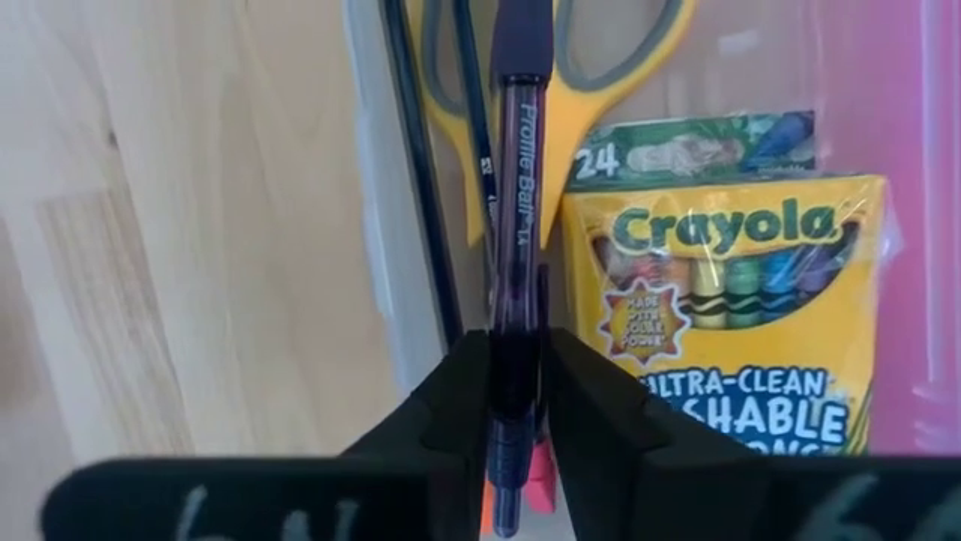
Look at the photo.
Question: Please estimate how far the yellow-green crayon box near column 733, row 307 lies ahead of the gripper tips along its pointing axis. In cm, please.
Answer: 0.9 centimetres

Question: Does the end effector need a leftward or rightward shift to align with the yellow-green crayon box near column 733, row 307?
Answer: right

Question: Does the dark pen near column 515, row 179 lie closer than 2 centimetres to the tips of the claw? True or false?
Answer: false

